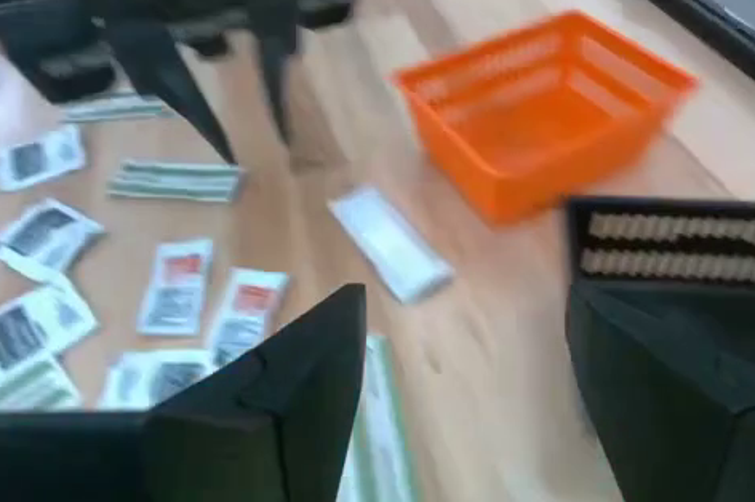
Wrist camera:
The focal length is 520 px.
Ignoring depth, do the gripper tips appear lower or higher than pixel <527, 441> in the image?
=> Higher
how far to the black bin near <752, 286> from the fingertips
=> 0.237 m
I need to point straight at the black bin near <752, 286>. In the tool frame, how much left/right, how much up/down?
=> Right by 0.166 m, down by 0.077 m
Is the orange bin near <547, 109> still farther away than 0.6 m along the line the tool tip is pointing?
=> No
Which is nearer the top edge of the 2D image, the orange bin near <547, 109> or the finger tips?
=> The orange bin near <547, 109>
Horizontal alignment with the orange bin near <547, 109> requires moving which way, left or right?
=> Right
